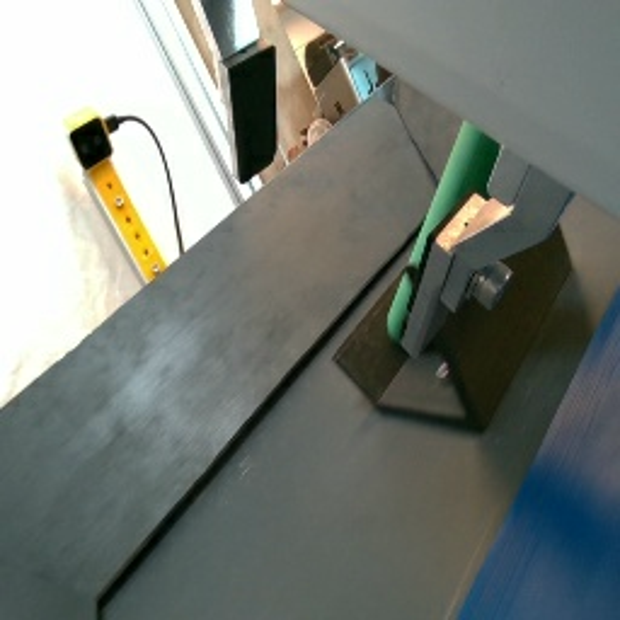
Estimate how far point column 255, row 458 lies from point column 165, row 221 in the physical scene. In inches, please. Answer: 14.2 in
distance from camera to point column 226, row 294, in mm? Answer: 445 mm
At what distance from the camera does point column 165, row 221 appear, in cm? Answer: 57.4 cm
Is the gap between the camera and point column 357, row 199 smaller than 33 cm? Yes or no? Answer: No
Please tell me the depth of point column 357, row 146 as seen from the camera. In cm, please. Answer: 57.7 cm
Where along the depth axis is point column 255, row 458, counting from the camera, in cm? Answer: 32.4 cm
